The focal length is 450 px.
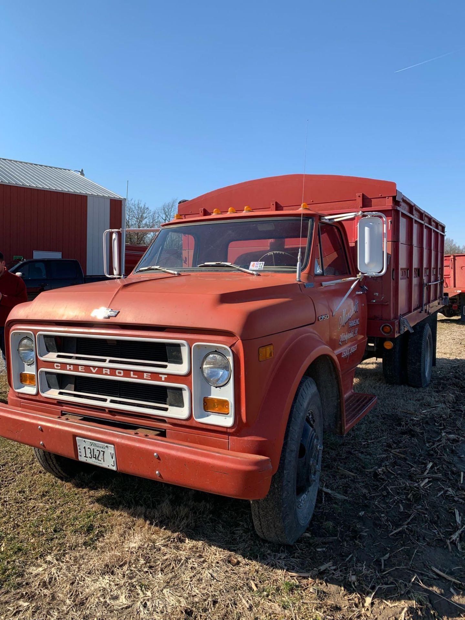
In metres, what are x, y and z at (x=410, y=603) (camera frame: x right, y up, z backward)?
(0.95, -1.56, -2.40)

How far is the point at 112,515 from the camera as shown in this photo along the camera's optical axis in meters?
3.22

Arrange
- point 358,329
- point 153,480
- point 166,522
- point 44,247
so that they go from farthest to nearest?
point 44,247
point 358,329
point 153,480
point 166,522

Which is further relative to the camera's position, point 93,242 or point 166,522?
point 93,242

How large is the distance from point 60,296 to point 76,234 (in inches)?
629

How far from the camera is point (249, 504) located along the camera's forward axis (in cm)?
344

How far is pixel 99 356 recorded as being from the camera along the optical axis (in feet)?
9.10

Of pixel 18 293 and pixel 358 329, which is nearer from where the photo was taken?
pixel 358 329

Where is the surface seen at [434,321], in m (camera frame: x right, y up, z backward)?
(3.74, -0.21, -8.38)

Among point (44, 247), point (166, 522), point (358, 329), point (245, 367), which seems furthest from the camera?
point (44, 247)

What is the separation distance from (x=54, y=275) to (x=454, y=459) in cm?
1068

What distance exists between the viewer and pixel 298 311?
9.77 ft

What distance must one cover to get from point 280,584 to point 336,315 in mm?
2044

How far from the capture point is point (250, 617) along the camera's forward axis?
2.28 metres

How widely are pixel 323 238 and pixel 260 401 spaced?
1981 millimetres

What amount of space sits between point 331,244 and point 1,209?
15.0 meters

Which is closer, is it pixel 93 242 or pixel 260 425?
pixel 260 425

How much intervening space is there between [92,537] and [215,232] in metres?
2.50

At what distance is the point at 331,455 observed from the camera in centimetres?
430

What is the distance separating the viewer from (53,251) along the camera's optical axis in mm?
17250

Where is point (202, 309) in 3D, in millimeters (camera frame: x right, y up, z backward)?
(-164, 4, -2457)

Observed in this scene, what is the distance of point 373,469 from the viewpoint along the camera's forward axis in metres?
3.98

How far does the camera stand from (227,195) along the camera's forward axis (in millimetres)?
5914
